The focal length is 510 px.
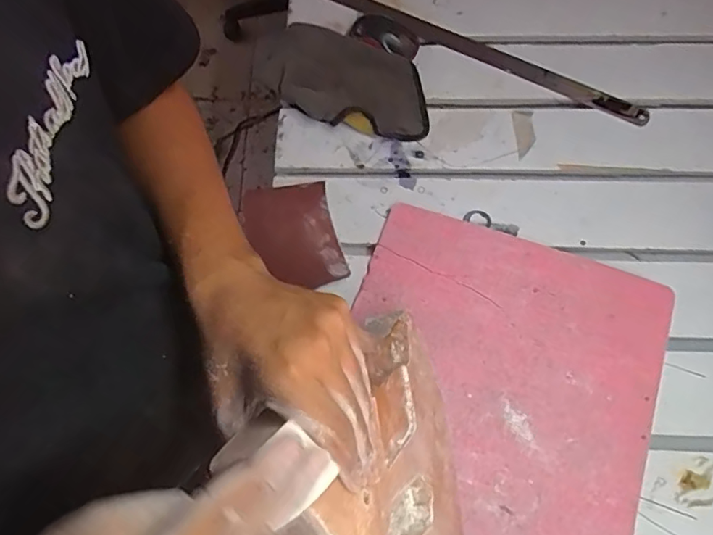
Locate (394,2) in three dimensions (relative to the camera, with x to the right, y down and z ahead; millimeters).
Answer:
(55, -385, 748)

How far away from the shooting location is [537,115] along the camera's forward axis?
0.659 meters

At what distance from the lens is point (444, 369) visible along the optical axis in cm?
55.9

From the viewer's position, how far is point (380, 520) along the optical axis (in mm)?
331

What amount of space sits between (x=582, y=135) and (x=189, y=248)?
20.80 inches

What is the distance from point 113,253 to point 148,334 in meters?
0.065

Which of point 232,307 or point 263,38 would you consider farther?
point 263,38

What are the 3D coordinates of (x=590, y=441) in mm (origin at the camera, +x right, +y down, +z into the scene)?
(239, 178, 527)

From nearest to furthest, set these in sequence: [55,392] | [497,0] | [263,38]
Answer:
[55,392], [497,0], [263,38]

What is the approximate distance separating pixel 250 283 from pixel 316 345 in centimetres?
7.0

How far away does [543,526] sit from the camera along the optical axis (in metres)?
0.505

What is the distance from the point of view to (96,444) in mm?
296

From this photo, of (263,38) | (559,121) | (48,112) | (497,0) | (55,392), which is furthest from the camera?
(263,38)

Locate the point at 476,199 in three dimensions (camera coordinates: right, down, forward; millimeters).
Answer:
(146, -83, 629)

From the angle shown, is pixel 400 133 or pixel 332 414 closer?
pixel 332 414

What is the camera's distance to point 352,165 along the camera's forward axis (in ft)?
2.153

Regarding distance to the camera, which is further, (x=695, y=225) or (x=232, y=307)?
(x=695, y=225)

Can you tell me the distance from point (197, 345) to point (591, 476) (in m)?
0.410

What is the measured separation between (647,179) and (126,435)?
2.045 ft

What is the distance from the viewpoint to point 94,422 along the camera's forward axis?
296mm

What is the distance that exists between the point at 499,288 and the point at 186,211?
0.366 metres

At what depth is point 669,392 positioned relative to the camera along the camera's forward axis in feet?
1.811

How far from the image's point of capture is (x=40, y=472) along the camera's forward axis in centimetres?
26.6
